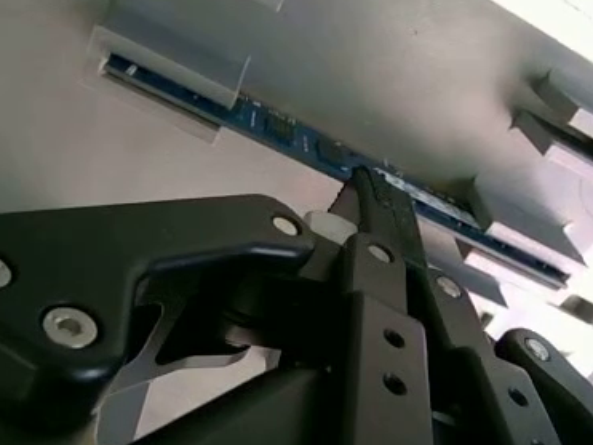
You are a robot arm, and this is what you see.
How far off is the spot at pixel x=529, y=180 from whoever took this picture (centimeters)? around 18.9 cm
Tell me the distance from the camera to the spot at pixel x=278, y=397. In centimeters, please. around 8.4 cm
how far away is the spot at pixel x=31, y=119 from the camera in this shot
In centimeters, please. around 18.2 cm
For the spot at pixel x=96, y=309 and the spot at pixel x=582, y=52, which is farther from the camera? the spot at pixel x=582, y=52
